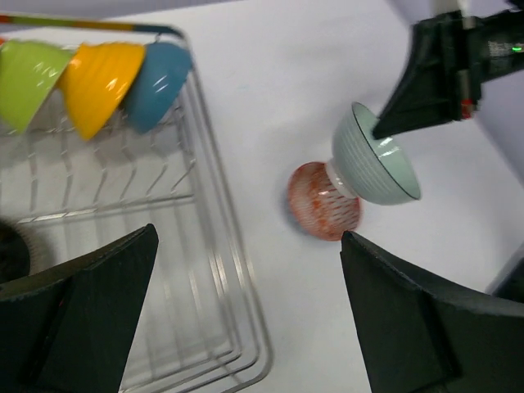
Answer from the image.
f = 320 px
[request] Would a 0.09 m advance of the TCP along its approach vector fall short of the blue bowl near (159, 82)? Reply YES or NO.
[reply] YES
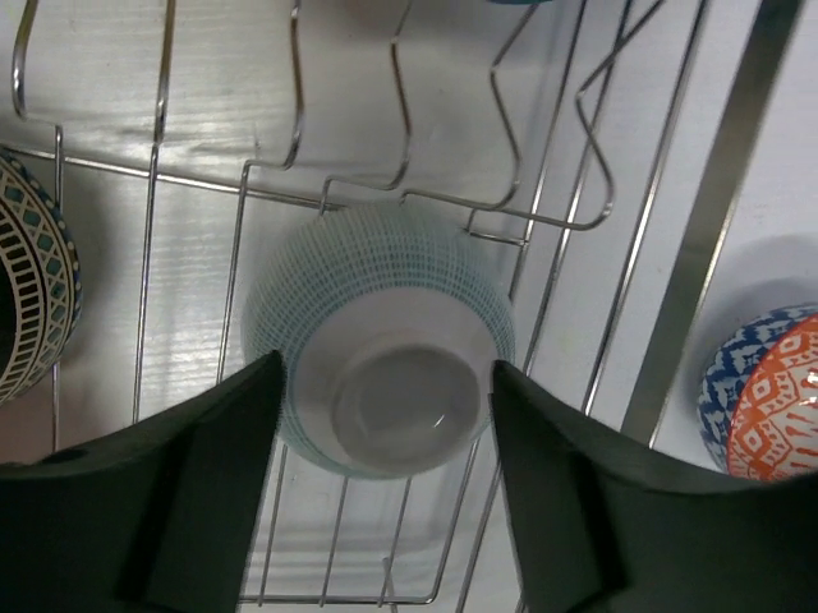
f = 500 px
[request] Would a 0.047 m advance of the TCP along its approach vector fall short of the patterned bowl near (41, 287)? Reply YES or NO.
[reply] NO
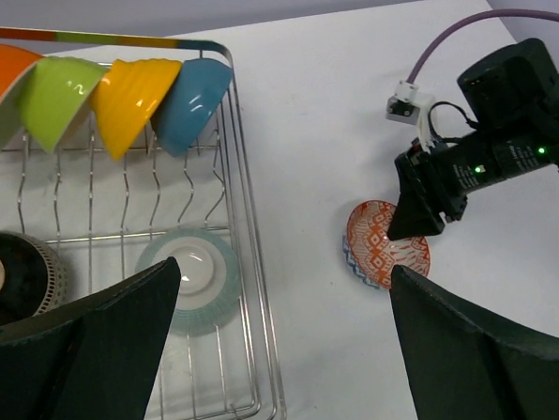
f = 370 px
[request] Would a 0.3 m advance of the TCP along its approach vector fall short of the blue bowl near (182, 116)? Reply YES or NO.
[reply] NO
